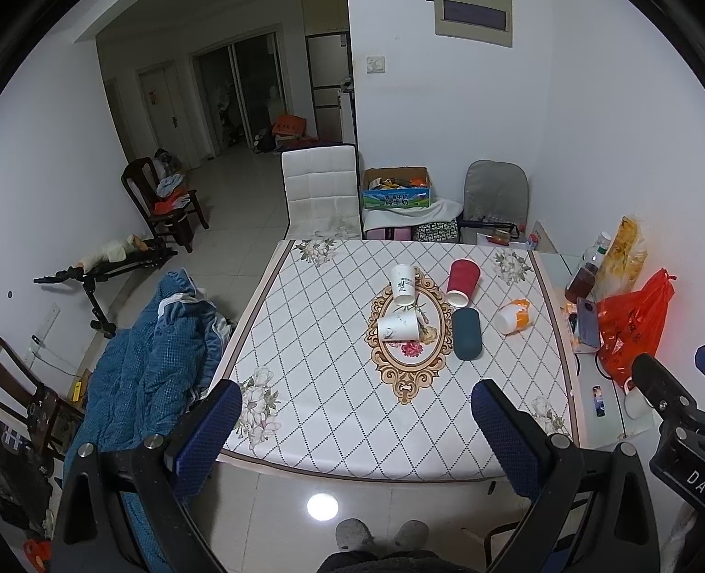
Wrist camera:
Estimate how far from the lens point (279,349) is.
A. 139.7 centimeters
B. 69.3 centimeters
B. 69.3 centimeters
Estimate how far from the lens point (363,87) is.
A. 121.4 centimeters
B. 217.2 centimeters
A. 121.4 centimeters
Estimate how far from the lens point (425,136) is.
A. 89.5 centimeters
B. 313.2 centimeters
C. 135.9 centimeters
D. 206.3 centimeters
C. 135.9 centimeters
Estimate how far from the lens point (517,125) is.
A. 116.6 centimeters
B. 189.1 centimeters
A. 116.6 centimeters
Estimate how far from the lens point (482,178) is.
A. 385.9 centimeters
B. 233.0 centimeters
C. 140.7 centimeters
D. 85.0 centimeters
C. 140.7 centimeters
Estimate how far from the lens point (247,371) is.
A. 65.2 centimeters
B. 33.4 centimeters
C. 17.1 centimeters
A. 65.2 centimeters
